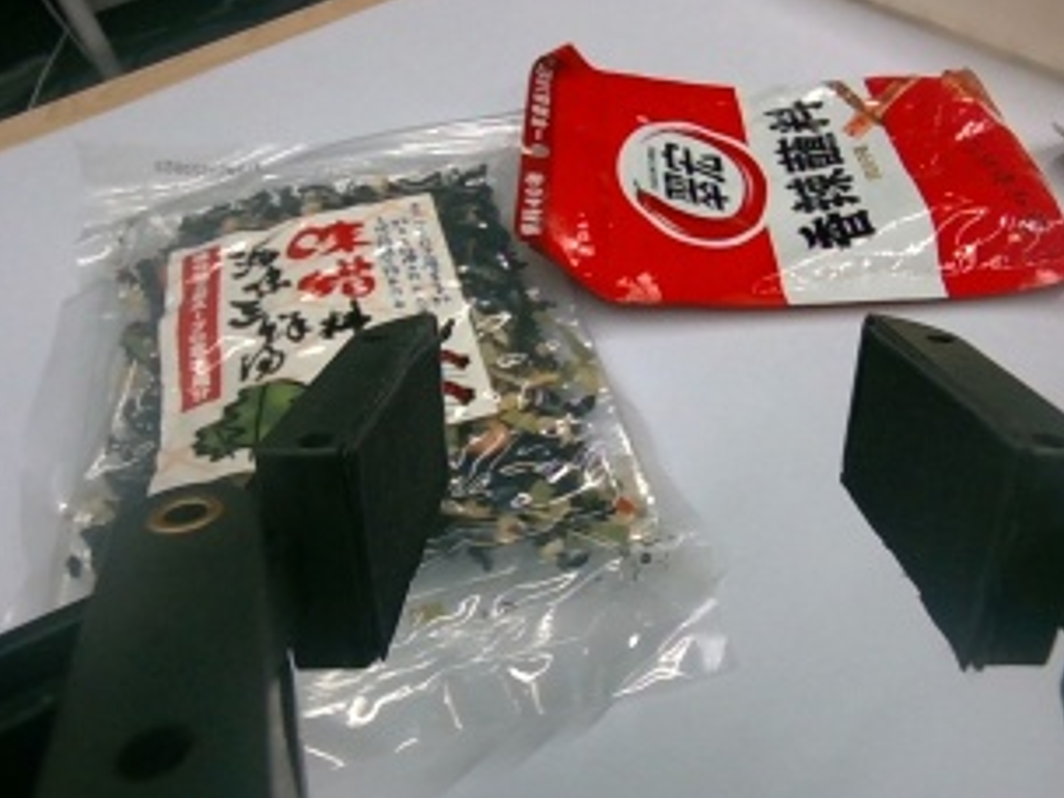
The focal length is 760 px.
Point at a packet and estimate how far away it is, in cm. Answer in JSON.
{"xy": [831, 190], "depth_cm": 31.0}
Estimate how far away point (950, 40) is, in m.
0.398
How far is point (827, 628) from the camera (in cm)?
20.4
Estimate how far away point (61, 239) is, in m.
0.321
